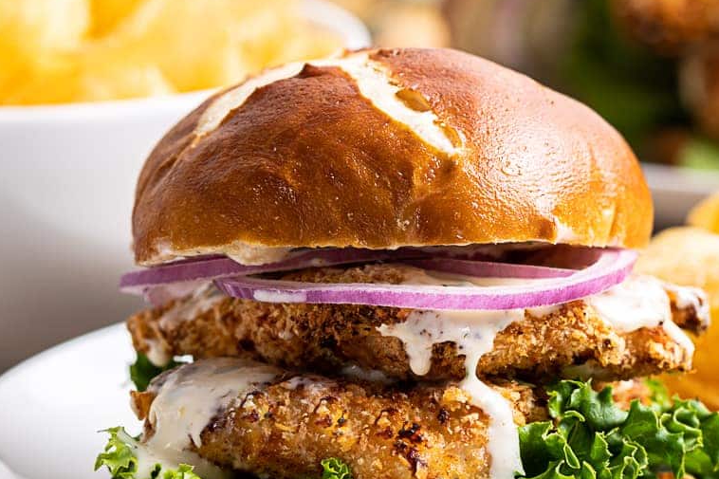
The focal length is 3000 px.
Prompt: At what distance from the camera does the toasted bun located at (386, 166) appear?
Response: Roughly 61.5 cm from the viewpoint.

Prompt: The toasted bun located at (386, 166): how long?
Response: My estimate is 10.2 cm.

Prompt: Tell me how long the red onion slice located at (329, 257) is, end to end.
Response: 9.9 cm, roughly.

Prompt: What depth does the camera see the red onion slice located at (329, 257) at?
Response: I'd estimate 62.7 cm.

